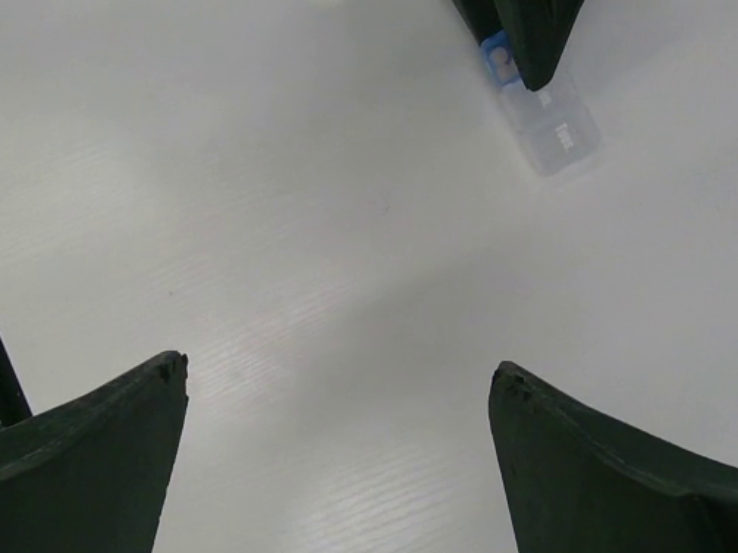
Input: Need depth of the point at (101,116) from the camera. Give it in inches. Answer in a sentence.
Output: The point at (101,116) is at a depth of 14.3 in.
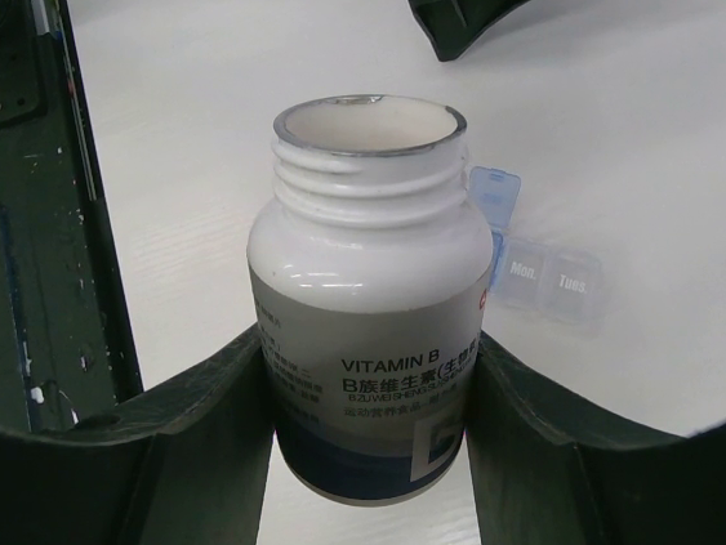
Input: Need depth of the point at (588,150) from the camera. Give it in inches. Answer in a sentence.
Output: The point at (588,150) is at a depth of 12.5 in.
